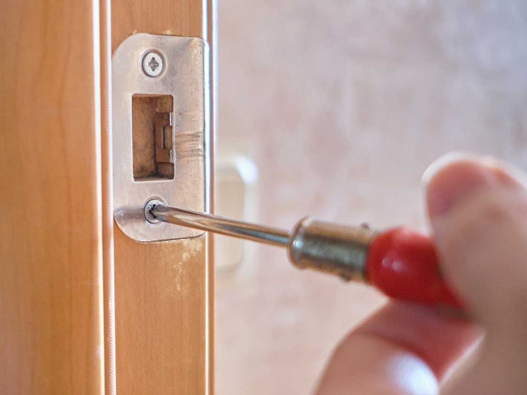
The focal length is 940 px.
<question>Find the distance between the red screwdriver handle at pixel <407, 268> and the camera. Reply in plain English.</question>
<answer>The range from the camera to the red screwdriver handle at pixel <407, 268> is 8.0 inches.</answer>
